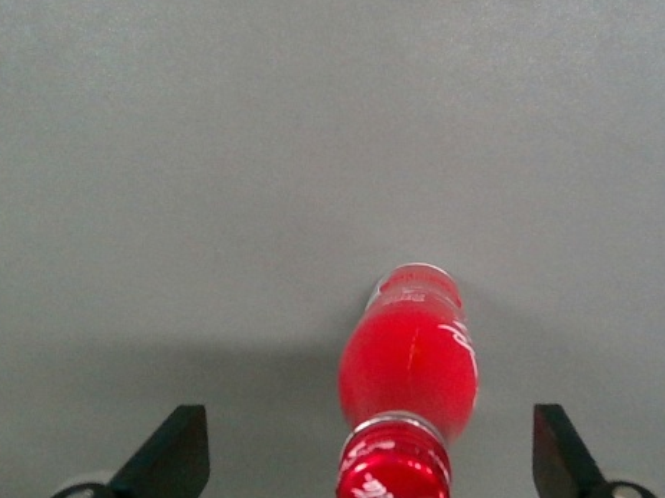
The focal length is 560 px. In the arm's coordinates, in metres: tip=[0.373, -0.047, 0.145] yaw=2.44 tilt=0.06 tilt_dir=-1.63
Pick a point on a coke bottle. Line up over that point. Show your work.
Coke bottle: at (407, 418)
Spot straight below the gripper: (364, 415)
Offset right in the picture ≈ 0.012 m
Offset up in the picture ≈ 0.004 m
Picture right, in the arm's axes = (cos(yaw), sin(yaw)) = (cos(2.44), sin(2.44)) = (-0.764, 0.645)
Picture up, in the arm's axes = (-sin(yaw), cos(yaw)) = (-0.645, -0.764)
Move = offset right * picture right + offset up * picture up = 0.012 * (-0.764, 0.645) + 0.004 * (-0.645, -0.764) = (-0.012, 0.005) m
Target = tip + move = (0.373, -0.047) + (-0.012, 0.005) = (0.361, -0.042) m
Length of the move = sqrt((-0.012)^2 + 0.005^2) = 0.013 m
Lined up before moving (within 0.02 m)? 0.013 < 0.02, so yes
